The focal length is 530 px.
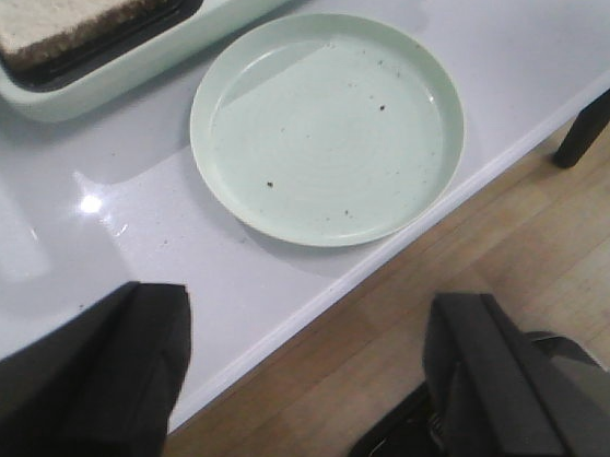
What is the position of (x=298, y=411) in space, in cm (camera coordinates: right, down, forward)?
(-1.1, 35.8, 107.4)

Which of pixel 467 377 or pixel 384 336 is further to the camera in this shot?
pixel 384 336

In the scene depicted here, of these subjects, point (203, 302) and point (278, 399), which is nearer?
point (203, 302)

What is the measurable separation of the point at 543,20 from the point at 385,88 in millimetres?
143

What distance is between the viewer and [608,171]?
4.011ft

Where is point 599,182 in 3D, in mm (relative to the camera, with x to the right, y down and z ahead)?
(670, -106, 1214)

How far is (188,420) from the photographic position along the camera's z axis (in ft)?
1.071

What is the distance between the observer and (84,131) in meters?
0.389

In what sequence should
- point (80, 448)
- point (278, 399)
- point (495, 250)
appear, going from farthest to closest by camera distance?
point (495, 250) → point (278, 399) → point (80, 448)

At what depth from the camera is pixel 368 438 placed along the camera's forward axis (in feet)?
3.237

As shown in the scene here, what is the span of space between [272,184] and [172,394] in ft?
0.881

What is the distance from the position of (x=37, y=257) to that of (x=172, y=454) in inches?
32.15

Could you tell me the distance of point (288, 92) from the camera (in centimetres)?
38.8

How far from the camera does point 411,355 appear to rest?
1.101 meters

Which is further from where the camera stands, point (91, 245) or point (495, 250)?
point (495, 250)

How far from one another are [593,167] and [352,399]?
0.757 m

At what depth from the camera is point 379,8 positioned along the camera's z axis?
1.379 ft

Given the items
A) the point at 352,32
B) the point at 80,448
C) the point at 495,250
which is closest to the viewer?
the point at 80,448

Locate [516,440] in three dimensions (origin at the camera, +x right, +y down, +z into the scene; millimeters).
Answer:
(28, 28, 74)

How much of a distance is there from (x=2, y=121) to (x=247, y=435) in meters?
0.828

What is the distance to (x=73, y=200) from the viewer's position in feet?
1.217

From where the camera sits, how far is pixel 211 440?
3.491 ft
